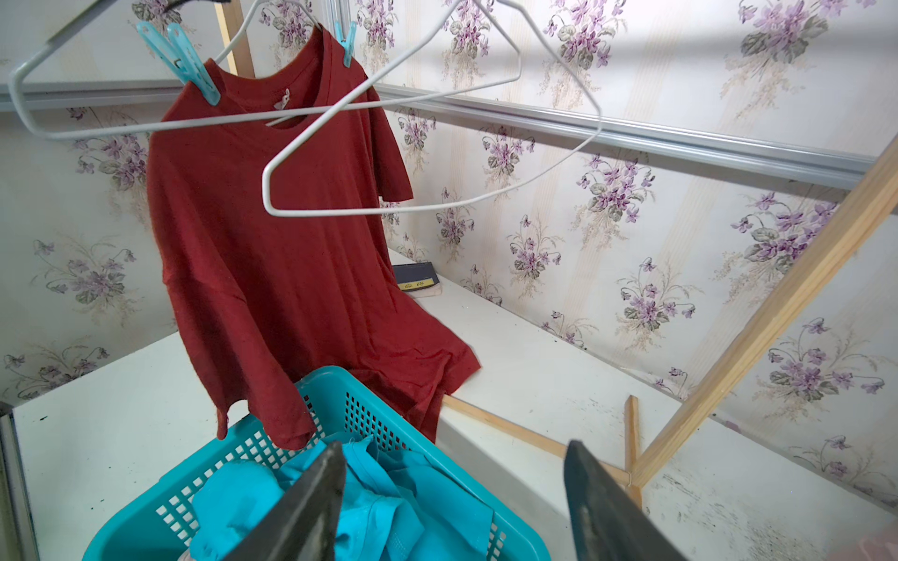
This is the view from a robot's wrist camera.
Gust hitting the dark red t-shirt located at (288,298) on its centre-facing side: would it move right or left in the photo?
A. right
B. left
B

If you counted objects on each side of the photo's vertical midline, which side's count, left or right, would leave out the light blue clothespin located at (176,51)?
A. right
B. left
A

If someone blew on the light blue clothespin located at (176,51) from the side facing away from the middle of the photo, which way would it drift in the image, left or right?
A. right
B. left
A

